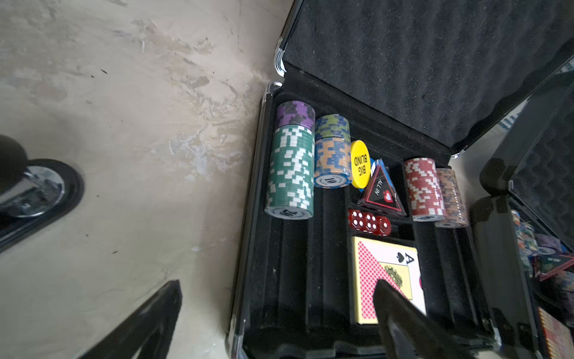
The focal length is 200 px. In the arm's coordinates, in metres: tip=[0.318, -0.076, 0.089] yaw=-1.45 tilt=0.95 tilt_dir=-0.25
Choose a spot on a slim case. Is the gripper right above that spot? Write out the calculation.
Slim case: at (278, 60)
Spot straight below the gripper: (248, 281)
Gap right in the picture ~ 0.013 m
Gap up in the picture ~ 0.176 m
Picture right, in the arm's axes = (cos(yaw), sin(yaw)) = (cos(-1.45), sin(-1.45)) = (0.121, -0.993)
Picture up, in the arm's axes = (-sin(yaw), cos(yaw)) = (0.993, 0.121)
Move = gap right * picture right + gap up * picture up = 0.013 * (0.121, -0.993) + 0.176 * (0.993, 0.121) = (0.176, 0.008) m
Target = tip + move = (0.318, -0.076) + (0.176, 0.008) = (0.494, -0.068) m
Length of the move = sqrt(0.176**2 + 0.008**2) = 0.176 m
Lined up (within 0.02 m)? 0.176 >= 0.02, so no
